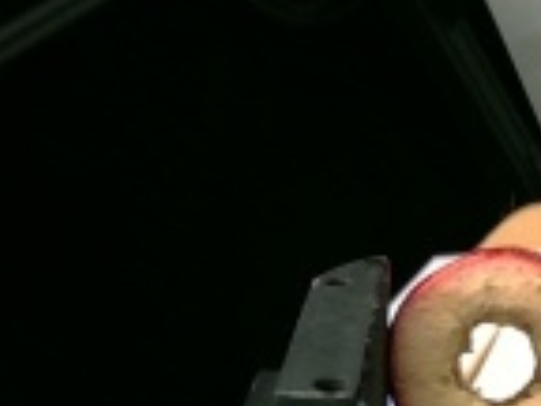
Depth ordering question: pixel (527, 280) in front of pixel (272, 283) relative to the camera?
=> Yes
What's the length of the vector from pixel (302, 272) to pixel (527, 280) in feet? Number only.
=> 4.9
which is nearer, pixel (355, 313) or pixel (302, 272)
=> pixel (355, 313)
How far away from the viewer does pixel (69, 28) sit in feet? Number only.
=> 4.7
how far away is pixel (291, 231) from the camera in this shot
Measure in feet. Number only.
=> 5.2
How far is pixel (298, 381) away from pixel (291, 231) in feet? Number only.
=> 5.0
